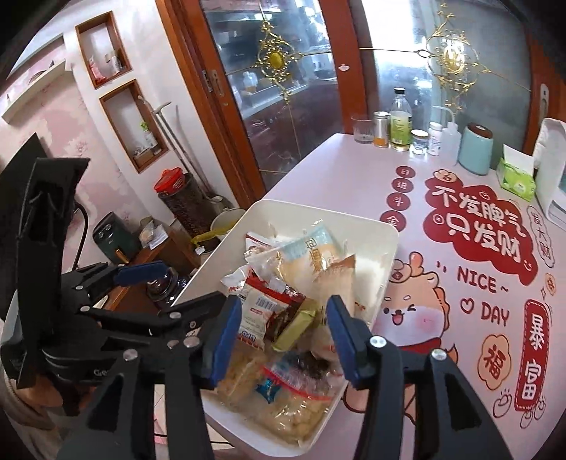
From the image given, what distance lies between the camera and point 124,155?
39.84 inches

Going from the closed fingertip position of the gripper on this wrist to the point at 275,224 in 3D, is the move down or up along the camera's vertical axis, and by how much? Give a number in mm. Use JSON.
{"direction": "up", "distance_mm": 72}

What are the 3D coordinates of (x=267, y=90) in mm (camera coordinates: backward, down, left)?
(-760, -659, 71)

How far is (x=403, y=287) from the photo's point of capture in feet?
0.975

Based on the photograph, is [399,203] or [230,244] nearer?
[230,244]

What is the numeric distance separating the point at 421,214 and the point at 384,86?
46.5 centimetres

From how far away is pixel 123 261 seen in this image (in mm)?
1038

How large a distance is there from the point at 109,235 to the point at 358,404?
136.2 cm

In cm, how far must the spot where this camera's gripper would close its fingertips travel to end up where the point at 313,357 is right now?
15.5

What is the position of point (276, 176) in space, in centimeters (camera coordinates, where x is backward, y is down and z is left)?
(-116.6, -37.3, 4.2)

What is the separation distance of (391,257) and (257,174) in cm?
109.1

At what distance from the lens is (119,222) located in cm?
103.3

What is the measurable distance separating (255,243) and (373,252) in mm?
191

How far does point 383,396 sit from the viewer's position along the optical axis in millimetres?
50

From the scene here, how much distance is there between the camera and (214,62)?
724mm

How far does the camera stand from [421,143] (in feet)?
1.658

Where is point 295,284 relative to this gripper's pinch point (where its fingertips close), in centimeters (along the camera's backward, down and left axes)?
(-15.3, 1.7, -1.4)

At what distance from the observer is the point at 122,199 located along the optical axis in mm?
1151

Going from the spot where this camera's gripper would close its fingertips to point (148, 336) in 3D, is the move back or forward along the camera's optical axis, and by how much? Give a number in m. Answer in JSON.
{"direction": "back", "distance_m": 0.041}

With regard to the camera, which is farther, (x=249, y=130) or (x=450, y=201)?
(x=249, y=130)

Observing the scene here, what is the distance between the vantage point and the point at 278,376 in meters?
0.226

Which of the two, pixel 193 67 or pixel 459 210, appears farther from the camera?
pixel 193 67

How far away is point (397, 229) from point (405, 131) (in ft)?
1.170

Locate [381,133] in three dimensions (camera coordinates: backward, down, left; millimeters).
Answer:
(-555, -336, -300)

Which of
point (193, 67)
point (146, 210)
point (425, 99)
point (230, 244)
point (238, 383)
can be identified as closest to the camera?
point (238, 383)

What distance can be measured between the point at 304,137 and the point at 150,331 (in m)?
0.941

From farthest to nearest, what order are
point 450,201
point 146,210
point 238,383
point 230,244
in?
point 146,210
point 450,201
point 230,244
point 238,383
